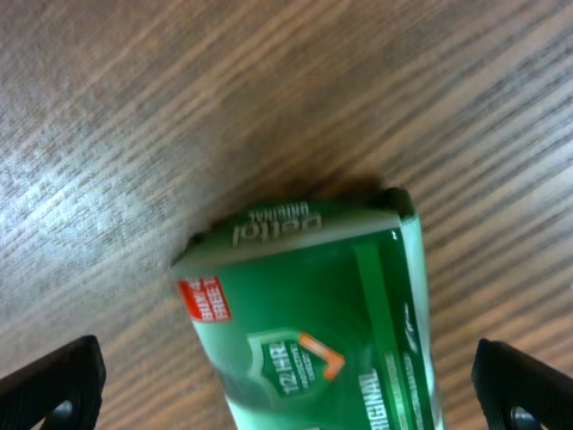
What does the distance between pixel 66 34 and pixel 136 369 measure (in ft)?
0.337

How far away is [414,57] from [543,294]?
0.077 metres

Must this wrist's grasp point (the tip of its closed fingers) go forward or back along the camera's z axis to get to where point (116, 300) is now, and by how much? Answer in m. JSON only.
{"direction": "forward", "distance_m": 0.026}

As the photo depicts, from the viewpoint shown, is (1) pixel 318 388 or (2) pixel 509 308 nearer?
(1) pixel 318 388

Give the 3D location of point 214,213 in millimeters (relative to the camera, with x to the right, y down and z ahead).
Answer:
(-20, 0, 107)

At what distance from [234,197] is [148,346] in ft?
0.201

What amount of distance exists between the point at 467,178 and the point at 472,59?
0.029 m

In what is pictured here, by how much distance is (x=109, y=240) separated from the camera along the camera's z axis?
11.3cm

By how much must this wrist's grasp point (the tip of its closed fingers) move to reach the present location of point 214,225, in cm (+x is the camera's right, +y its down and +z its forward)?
(-2.3, -3.2, 1.3)

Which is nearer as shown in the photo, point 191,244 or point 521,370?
point 521,370

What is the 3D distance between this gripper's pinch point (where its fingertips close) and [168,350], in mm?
53

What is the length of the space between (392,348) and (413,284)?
0.015 meters

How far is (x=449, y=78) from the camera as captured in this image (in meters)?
0.089

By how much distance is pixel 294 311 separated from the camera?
8.0cm

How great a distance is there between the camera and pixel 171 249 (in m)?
0.112

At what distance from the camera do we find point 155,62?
93 mm

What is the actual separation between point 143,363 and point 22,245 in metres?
0.053

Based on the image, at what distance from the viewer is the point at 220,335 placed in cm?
8.5

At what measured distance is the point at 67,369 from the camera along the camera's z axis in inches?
3.10

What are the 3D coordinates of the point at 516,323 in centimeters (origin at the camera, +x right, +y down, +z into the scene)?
(6.9, 3.2, 11.3)

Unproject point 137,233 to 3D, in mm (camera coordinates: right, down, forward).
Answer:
(-42, 5, 111)

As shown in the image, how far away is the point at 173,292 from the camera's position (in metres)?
0.118

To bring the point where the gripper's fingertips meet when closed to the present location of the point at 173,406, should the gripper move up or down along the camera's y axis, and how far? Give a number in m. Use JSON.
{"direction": "down", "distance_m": 0.033}

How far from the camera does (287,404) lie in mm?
89
